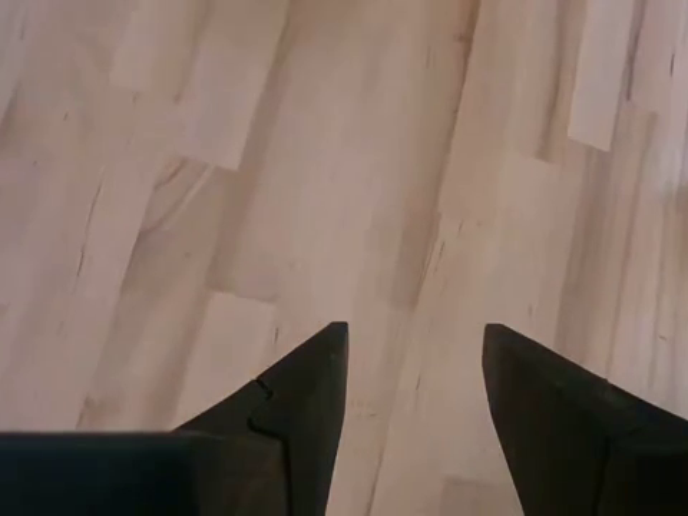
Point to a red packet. I don't see any red packet in this image.
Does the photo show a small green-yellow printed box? nope
Find the table and give the pixel. 413,374
